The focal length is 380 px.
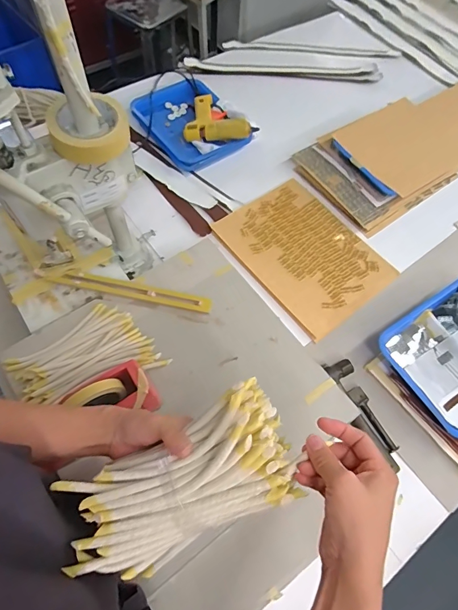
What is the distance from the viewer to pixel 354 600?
301 millimetres

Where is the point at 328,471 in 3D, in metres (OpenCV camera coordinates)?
(0.092, 0.153, 0.355)

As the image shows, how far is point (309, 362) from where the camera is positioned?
68.4 cm

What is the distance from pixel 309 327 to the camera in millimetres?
775

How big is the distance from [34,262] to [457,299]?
33.26 inches

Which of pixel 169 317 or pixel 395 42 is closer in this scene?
pixel 169 317

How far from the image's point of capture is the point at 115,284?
72.5 cm

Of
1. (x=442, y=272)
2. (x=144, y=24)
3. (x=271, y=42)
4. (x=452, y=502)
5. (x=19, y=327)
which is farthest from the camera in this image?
(x=144, y=24)

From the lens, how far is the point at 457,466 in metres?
0.673

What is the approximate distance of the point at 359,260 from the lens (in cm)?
85.0

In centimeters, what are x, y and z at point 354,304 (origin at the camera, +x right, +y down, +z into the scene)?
(26.1, -0.1, 80.1)

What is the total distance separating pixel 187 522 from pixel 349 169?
2.723 feet

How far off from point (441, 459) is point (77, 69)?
2.697 ft

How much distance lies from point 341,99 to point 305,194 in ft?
1.176

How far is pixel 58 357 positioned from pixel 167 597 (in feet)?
1.284

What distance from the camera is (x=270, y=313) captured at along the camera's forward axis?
714 mm

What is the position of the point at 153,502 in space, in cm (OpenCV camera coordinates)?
(-7.2, 18.9, 36.6)

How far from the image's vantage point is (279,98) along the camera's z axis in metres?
1.061

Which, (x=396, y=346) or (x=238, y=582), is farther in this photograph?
(x=396, y=346)

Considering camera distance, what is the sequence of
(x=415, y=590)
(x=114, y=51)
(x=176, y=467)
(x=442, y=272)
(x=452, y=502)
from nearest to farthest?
(x=176, y=467) < (x=452, y=502) < (x=442, y=272) < (x=415, y=590) < (x=114, y=51)

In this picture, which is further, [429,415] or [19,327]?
[19,327]

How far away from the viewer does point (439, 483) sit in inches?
26.05

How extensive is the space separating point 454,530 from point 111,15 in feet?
7.656
